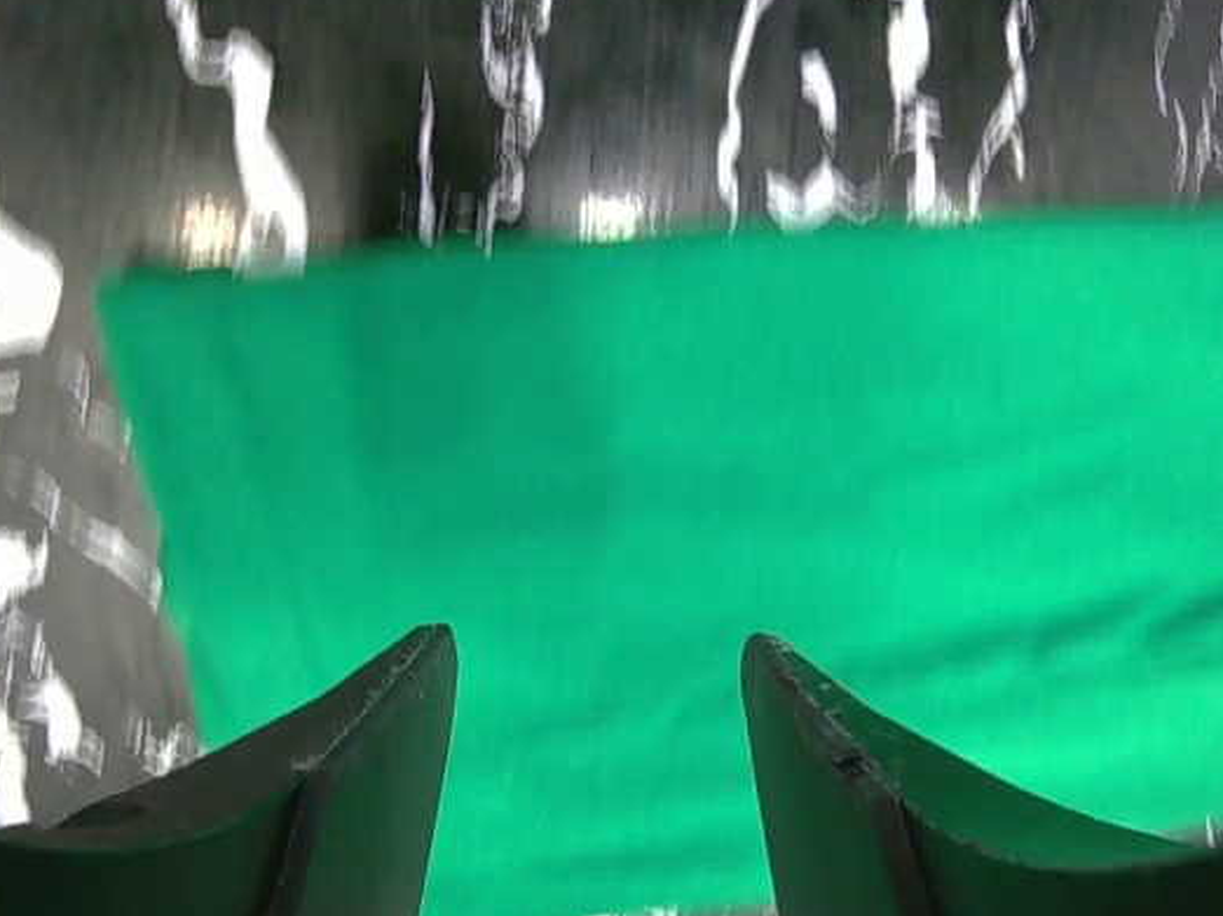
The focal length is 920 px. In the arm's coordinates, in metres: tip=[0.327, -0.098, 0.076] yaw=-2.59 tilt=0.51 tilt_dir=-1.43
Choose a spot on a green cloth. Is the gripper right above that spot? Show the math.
Green cloth: at (795, 436)
Going straight down, the gripper lands at: (542, 516)
Offset right in the image ≈ 0.058 m
Offset up in the image ≈ 0.016 m
Image right, in the arm's axes = (cos(yaw), sin(yaw)) = (cos(-2.59), sin(-2.59)) = (-0.852, -0.524)
Image up, in the arm's axes = (-sin(yaw), cos(yaw)) = (0.524, -0.852)
Move = offset right · image right + offset up · image up = 0.058 · (-0.852, -0.524) + 0.016 · (0.524, -0.852) = (-0.041, -0.044) m
Goal = tip + move = (0.327, -0.098) + (-0.041, -0.044) = (0.286, -0.142) m
Distance to move = √((-0.041)² + (-0.044)²) = 0.060 m
Lined up (within 0.02 m)? 0.060 ≥ 0.02, so no
